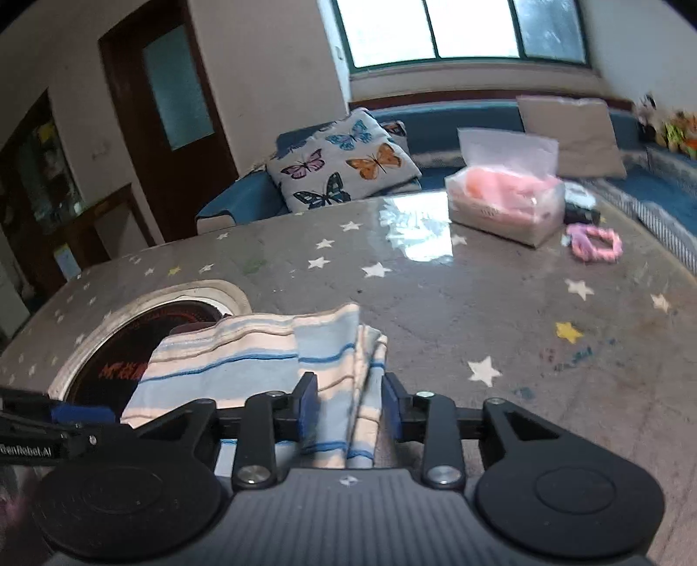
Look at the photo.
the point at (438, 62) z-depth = 1.79m
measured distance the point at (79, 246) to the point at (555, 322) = 2.38m
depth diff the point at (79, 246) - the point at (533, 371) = 1.39m
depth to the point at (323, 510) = 0.05m
